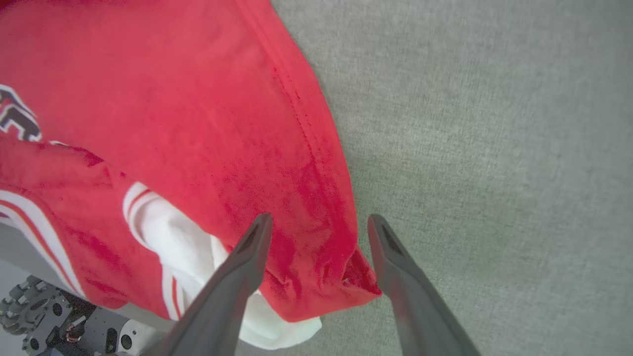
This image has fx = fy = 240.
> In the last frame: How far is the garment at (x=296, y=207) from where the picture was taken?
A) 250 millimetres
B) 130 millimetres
B) 130 millimetres
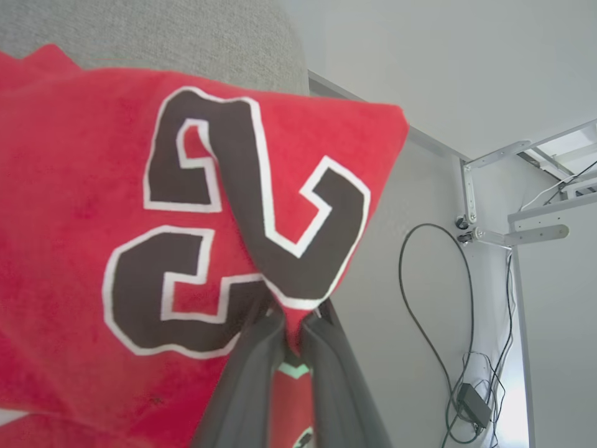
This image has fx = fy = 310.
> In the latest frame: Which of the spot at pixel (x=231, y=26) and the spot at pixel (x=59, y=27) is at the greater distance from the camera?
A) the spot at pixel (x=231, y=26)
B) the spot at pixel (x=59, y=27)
A) the spot at pixel (x=231, y=26)
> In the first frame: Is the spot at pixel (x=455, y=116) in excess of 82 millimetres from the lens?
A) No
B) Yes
B) Yes
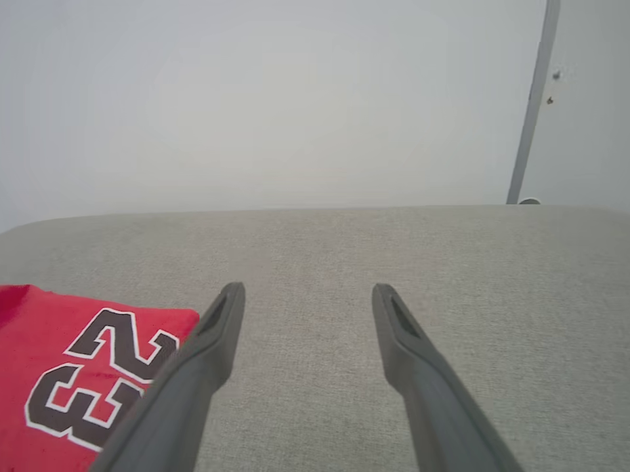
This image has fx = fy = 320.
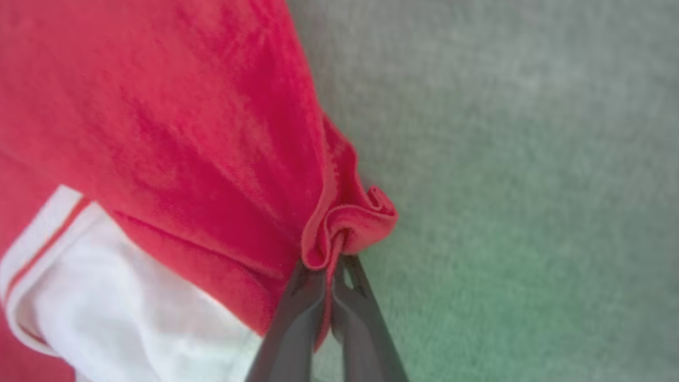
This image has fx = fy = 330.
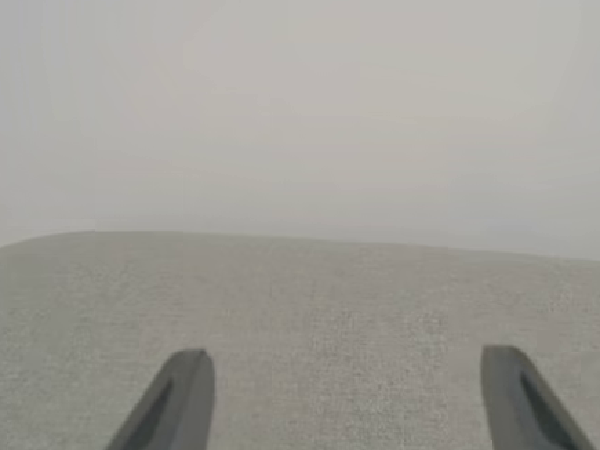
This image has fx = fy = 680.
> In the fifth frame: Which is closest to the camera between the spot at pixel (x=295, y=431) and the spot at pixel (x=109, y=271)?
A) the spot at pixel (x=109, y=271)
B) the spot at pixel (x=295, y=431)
B) the spot at pixel (x=295, y=431)
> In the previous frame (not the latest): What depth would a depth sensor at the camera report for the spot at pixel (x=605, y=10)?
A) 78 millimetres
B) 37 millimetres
A) 78 millimetres
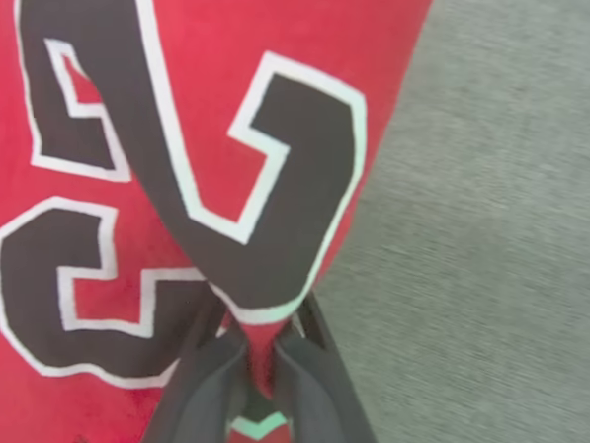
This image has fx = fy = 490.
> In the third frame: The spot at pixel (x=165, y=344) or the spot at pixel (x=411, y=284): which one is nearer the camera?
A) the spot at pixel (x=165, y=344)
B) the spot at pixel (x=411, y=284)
A) the spot at pixel (x=165, y=344)
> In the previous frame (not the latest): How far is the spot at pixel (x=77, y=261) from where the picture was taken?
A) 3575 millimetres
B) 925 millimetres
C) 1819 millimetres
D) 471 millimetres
D) 471 millimetres
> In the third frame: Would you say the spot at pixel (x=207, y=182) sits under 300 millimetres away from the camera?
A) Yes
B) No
B) No
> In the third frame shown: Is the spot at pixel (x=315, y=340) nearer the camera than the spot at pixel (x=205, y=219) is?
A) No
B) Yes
B) Yes
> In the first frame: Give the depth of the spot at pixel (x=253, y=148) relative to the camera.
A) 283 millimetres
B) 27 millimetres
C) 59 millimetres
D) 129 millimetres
D) 129 millimetres
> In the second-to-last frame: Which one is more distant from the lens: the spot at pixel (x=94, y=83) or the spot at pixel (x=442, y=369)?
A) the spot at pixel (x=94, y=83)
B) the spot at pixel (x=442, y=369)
A) the spot at pixel (x=94, y=83)
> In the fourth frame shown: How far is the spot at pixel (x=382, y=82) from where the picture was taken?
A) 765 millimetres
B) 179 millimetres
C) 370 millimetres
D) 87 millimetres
D) 87 millimetres
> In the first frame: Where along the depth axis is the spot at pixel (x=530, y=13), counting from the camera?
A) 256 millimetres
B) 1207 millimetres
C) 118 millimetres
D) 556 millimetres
C) 118 millimetres
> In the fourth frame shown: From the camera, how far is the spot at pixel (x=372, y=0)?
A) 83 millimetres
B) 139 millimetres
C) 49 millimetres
A) 83 millimetres
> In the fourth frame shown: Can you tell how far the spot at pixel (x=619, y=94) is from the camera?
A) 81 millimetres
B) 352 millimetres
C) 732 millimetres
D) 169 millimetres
A) 81 millimetres
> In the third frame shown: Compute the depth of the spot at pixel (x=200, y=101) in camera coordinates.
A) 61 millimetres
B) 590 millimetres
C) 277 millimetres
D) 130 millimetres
B) 590 millimetres
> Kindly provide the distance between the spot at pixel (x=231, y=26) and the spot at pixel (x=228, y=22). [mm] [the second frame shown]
4 millimetres.
